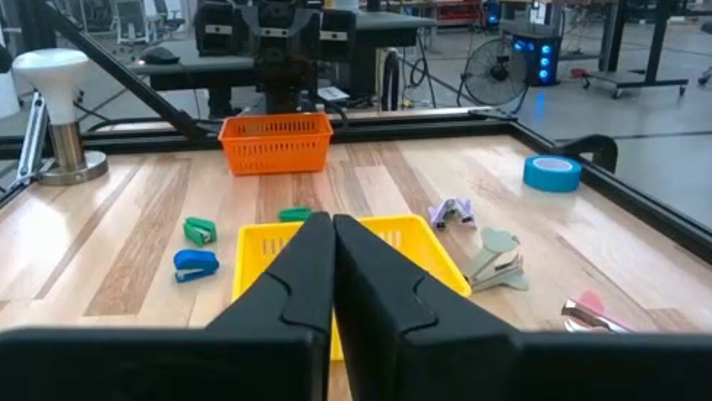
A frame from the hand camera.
Is the blue stapler at [196, 264] less than 60 cm from the gripper's fingertips? (Y/N)
Y
Along the approach vector, what's the offset from the TCP to the yellow basket at [405, 231], in centimeters?
24.7
Relative to the gripper, how far over to the left or right is the yellow basket at [405, 231], in centimeters?
right: 8.7
